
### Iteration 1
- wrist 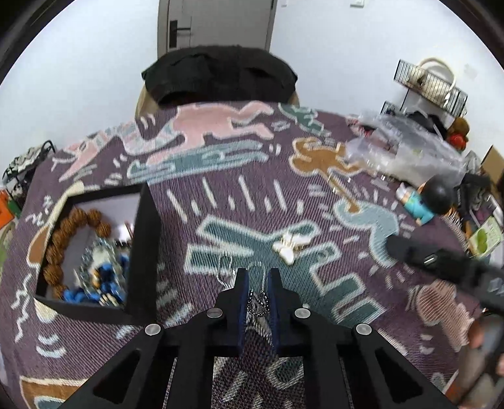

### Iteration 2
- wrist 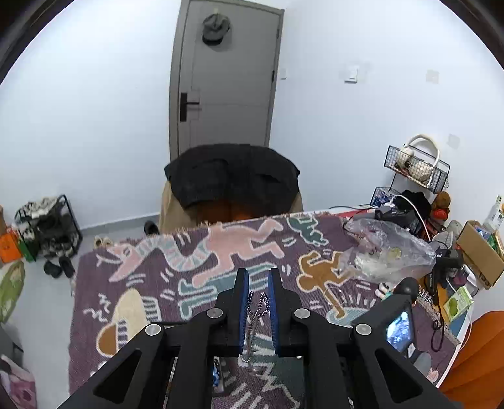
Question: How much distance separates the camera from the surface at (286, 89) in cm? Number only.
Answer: 143.6

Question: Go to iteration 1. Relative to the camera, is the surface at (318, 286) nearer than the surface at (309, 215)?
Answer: yes

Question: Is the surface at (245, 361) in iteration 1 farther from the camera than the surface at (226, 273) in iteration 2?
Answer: no

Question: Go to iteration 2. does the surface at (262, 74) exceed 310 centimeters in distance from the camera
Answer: no

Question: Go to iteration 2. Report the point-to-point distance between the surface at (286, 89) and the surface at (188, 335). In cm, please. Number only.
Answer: 172.1

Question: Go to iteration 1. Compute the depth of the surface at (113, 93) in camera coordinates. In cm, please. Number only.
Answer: 107.1

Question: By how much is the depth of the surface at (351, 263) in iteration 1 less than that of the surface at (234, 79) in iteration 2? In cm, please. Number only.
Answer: 121.4

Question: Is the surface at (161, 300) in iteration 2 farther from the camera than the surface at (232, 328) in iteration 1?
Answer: yes

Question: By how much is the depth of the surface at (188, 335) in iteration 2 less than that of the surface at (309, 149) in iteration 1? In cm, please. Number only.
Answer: 28.4

